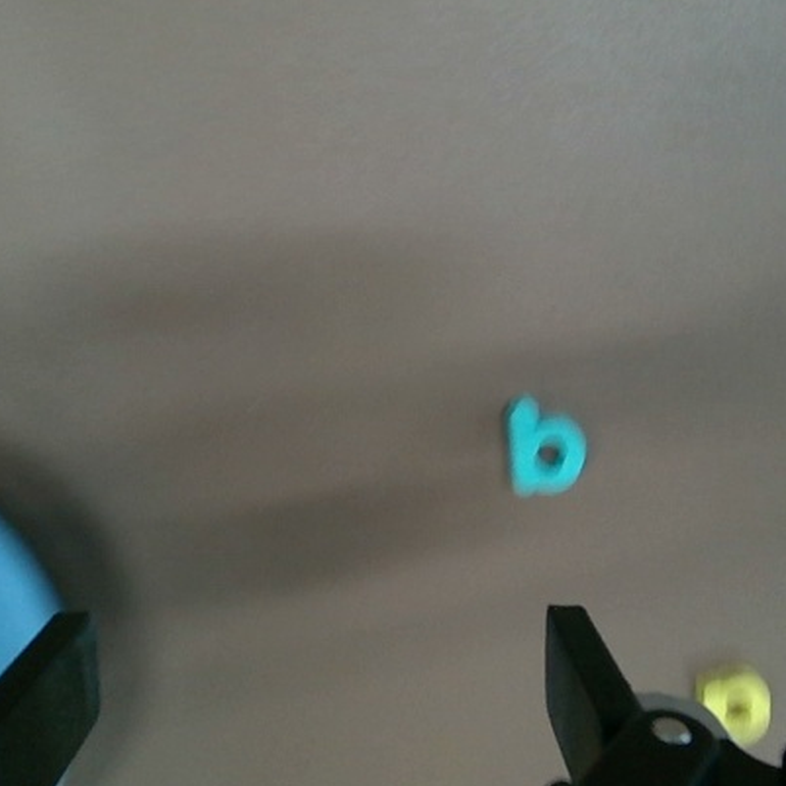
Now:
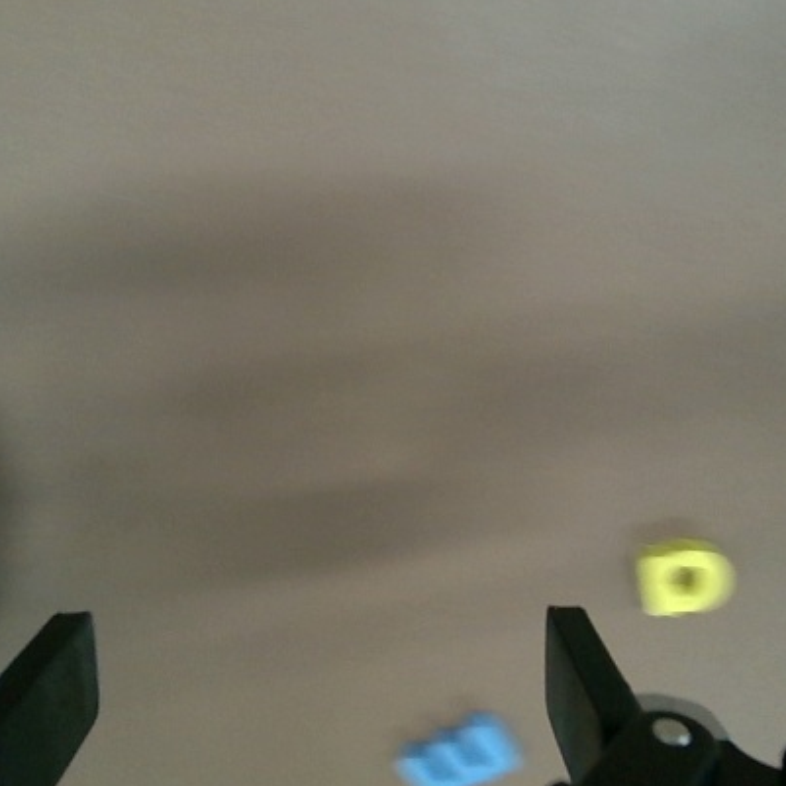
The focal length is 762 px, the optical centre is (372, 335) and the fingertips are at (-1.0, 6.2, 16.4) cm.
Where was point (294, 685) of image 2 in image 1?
out of view
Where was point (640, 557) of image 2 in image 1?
[700, 680]
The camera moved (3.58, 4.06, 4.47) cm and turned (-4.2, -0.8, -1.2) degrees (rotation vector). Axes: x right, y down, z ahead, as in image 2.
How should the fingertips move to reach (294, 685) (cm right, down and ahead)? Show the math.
Match in image 1: out of view, so can't triangulate
Depth by eye ≈ 27.1 cm
Right of the camera = (x - centre x) × depth / focal length = (294 - 372) × 27.1 / 762 = -2.8 cm
Down from the camera = (y - centre y) × depth / focal length = (685 - 335) × 27.1 / 762 = 12.4 cm
Offset = (right, down, depth) - fingertips = (-2.8, 12.4, 27.1) - (-1.0, 6.2, 16.4) = (-1.8, 6.2, 10.7) cm
Between the fingers? no
